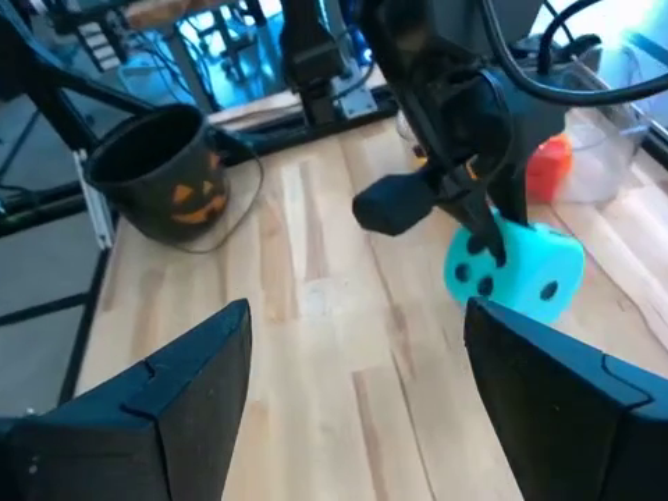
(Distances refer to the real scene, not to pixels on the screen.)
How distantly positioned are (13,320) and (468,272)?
7.104ft

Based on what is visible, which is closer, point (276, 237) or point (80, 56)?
point (276, 237)

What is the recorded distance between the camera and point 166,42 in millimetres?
1575

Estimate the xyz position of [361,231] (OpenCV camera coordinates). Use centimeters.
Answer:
(3.4, -2.4, 57.6)

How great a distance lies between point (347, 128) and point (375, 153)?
8.5 centimetres

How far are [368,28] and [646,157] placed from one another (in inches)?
16.96

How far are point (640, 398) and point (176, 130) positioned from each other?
0.68 metres

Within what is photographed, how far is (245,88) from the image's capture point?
2.76 m

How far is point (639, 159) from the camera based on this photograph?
54.4cm

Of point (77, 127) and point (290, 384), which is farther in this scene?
point (77, 127)

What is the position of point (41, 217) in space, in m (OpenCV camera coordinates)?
(-0.511, -0.057, 0.774)

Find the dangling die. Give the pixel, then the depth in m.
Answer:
(511, 273), 0.344 m

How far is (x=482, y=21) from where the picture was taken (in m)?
0.24

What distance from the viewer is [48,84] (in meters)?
0.60

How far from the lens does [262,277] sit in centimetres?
56.3

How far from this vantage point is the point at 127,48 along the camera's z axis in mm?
1655

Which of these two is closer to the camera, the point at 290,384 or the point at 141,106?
the point at 290,384

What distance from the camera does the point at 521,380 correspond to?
83 mm
